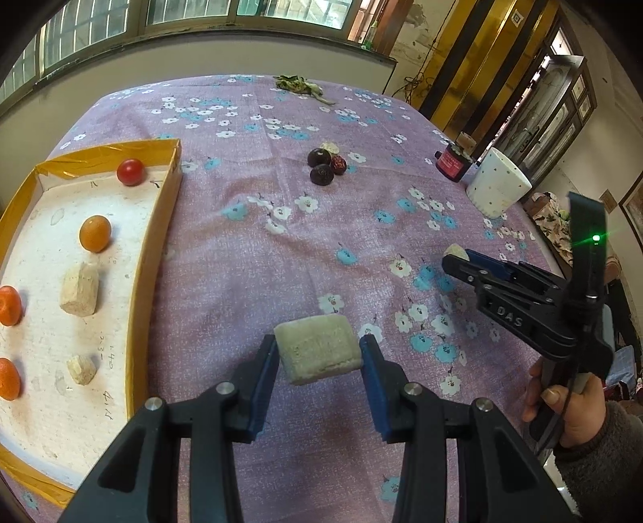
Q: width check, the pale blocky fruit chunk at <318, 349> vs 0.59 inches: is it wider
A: yes
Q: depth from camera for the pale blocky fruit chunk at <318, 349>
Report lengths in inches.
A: 4 inches
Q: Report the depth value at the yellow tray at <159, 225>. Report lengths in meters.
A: 0.16 meters
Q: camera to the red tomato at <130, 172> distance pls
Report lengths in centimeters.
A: 18 centimeters
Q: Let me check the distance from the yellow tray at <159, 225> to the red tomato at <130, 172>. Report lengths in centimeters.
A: 10 centimeters
